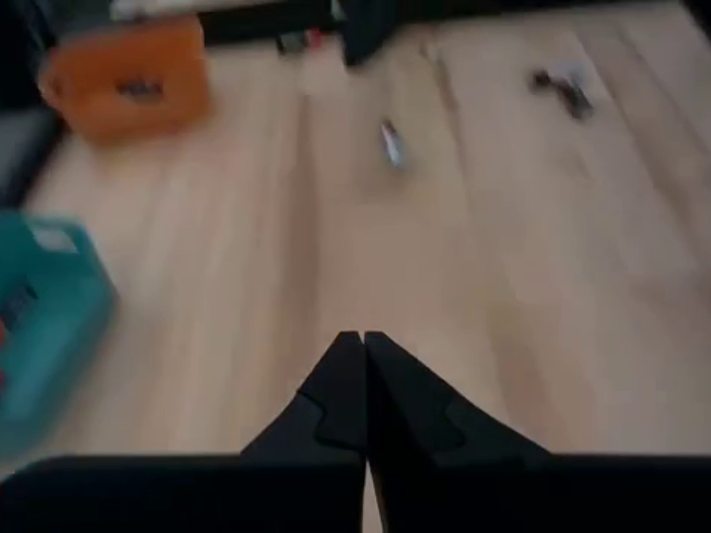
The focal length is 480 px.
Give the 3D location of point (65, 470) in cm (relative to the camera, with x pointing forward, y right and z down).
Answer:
(3.2, -2.1, 1.5)

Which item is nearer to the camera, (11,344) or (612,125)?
(11,344)

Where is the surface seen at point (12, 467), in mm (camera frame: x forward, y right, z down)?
(266, -204, 120)

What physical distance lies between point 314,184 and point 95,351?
0.21 metres

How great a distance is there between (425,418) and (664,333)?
28.4cm

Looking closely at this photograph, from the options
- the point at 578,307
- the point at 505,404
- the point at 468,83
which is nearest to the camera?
the point at 505,404

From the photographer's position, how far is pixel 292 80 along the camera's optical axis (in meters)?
0.49

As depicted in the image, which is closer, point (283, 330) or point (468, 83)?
point (283, 330)

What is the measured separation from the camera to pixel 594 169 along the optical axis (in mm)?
379

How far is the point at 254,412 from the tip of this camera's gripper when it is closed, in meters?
0.19

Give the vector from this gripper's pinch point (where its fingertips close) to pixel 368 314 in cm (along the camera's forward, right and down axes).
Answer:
(20.4, 0.7, 1.1)

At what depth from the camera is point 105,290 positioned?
31.4 centimetres

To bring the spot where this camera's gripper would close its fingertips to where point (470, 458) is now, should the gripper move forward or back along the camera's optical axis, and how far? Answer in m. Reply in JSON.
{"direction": "back", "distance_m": 0.054}

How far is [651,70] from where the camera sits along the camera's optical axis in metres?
0.45

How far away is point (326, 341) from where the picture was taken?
0.998 feet

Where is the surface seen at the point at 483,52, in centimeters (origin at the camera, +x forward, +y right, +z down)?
(48.9, 12.6, -21.3)

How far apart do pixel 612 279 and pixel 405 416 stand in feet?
0.97

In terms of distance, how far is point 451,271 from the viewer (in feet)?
1.08

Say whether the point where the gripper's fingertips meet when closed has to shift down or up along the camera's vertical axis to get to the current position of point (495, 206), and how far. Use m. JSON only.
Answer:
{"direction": "up", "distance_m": 0.064}

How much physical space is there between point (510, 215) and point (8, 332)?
36.9cm

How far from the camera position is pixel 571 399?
273 mm

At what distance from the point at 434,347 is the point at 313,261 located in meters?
0.11

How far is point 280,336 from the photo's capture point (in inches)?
12.12

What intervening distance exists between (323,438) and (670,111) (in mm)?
463

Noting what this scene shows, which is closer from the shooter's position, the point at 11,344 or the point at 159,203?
the point at 11,344

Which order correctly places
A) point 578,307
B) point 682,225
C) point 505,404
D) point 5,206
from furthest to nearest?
point 5,206, point 682,225, point 578,307, point 505,404

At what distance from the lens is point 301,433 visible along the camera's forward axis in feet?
0.20
